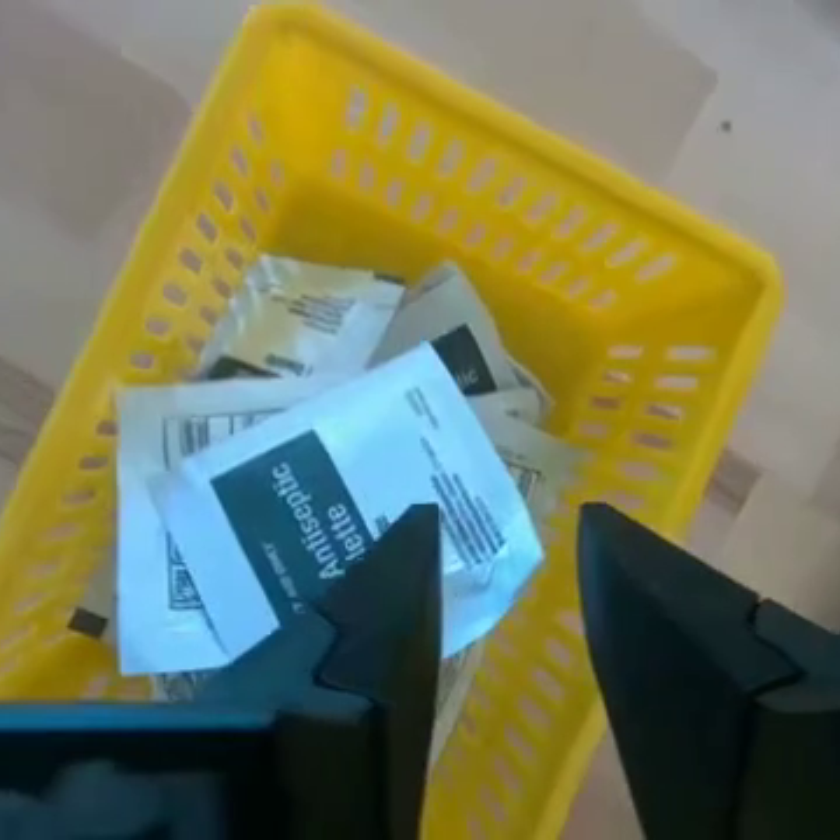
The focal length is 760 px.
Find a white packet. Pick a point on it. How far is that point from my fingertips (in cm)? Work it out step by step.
Where the fingertips would meet: pixel (527, 547), depth ≈ 10.9 cm
White packet: pixel (278, 502), depth ≈ 13.2 cm
Forward = object depth - fingertip depth = 13.2 - 10.9 = 2.3 cm
Right of the fingertips ≈ -4.1 cm
Down from the fingertips ≈ -0.4 cm
Total distance = √(forward² + right² + down²) = √(2.3² + (-4.1)² + (-0.4)²) = 4.7 cm
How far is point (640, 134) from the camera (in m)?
0.207
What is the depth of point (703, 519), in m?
0.215
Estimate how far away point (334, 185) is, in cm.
18.2
